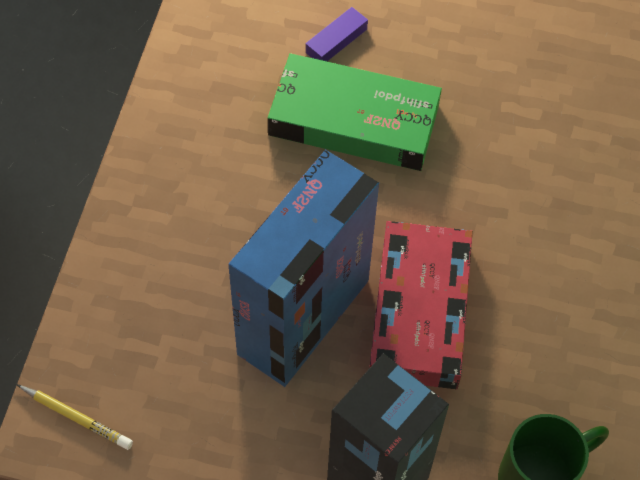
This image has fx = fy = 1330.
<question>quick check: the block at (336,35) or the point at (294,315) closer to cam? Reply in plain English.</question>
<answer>Comparing the block at (336,35) and the point at (294,315), the smaller distance from the camera belongs to the point at (294,315).</answer>
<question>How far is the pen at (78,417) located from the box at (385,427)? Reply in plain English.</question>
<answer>The real-world distance between the pen at (78,417) and the box at (385,427) is approximately 0.36 metres.</answer>
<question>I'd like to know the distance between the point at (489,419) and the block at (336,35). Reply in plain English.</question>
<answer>distance from the point at (489,419) to the block at (336,35) is roughly 0.50 metres</answer>
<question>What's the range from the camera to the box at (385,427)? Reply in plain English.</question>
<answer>Seen from the camera, the box at (385,427) lies at a depth of 1.15 metres.</answer>
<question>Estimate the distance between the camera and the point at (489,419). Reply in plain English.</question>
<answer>The camera sees the point at (489,419) at a depth of 1.37 metres.</answer>
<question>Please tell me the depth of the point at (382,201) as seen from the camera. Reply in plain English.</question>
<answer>In this image, the depth of the point at (382,201) is roughly 1.49 metres.</answer>
